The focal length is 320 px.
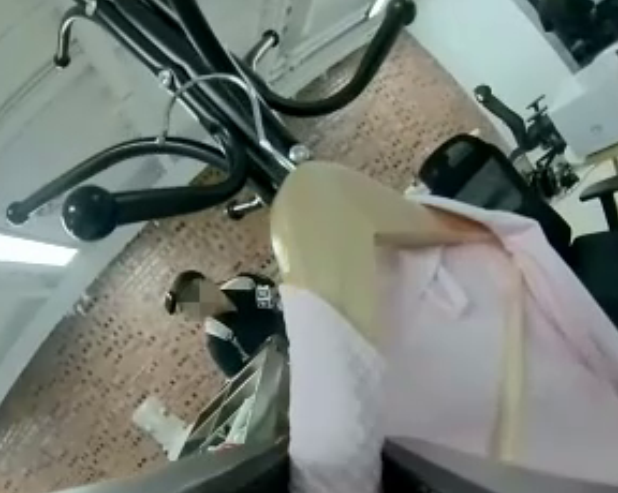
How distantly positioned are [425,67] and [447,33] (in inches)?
20.06

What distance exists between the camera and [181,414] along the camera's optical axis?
110.09 inches

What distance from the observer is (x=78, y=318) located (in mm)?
2749

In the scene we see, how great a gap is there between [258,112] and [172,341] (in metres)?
3.137

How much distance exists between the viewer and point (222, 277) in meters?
3.065

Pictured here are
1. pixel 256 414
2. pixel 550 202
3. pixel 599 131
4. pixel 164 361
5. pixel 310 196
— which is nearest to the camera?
pixel 310 196

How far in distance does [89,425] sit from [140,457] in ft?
1.996

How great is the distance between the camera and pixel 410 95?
371.1 centimetres

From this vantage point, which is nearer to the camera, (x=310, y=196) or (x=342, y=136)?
(x=310, y=196)

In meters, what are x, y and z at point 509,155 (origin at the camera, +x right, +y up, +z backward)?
(2.629, 1.275, -3.801)

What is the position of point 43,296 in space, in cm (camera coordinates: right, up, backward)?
(-256.9, -42.0, -265.5)

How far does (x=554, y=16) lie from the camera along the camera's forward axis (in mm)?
2203

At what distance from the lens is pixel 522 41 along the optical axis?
280.5 centimetres

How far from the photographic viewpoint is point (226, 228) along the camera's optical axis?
3139 mm

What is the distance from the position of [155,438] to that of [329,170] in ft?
10.732

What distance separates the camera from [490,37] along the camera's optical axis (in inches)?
120.37

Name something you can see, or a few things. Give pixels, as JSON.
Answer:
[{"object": "pink cloth", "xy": [342, 451]}]

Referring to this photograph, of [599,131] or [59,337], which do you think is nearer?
[599,131]
